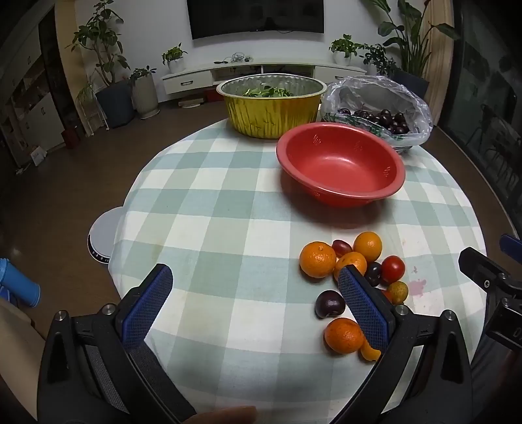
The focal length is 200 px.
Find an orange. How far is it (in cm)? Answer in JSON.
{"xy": [318, 258], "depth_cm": 18.8}
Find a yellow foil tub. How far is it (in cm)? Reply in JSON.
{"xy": [256, 116], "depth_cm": 36.4}
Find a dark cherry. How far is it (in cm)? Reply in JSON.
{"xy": [330, 304], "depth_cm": 16.7}
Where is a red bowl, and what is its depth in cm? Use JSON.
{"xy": [341, 164], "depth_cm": 33.3}
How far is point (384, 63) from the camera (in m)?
1.253
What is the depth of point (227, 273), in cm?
21.8
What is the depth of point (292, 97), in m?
0.310
